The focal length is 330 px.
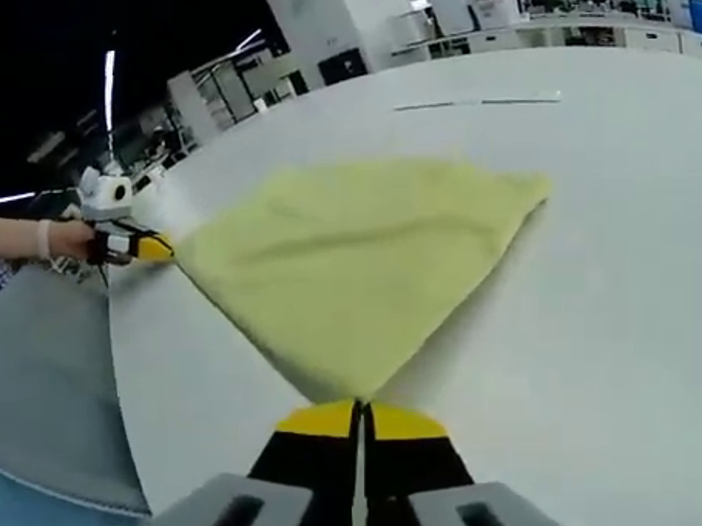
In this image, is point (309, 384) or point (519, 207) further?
point (519, 207)

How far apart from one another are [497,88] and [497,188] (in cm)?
33.5

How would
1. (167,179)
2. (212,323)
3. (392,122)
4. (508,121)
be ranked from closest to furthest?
(212,323), (508,121), (392,122), (167,179)

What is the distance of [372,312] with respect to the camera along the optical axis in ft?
0.588

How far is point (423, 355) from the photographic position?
6.00 inches

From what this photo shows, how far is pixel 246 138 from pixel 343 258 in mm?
902

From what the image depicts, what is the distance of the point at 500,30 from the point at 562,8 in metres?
3.320

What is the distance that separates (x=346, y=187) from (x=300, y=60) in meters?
3.323

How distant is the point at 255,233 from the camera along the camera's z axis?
31.4cm

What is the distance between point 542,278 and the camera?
0.156 m

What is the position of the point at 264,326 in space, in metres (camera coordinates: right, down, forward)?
(-0.057, 0.042, 0.207)

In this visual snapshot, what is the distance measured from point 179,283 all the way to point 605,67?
769mm

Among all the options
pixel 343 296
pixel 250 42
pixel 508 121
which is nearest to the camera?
pixel 343 296

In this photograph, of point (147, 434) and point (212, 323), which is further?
point (212, 323)

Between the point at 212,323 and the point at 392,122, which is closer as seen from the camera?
the point at 212,323

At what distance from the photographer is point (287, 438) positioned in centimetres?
8.3

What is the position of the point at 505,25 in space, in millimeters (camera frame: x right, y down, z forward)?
(1068, -1630, 1615)

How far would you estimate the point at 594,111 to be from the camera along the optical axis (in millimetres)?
270

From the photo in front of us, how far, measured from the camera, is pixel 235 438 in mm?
152

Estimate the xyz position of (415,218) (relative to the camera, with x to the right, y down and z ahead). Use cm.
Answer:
(4.7, -3.2, 23.0)

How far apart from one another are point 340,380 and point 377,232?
116mm

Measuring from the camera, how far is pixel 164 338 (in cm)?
25.4

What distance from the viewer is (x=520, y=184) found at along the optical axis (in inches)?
8.58
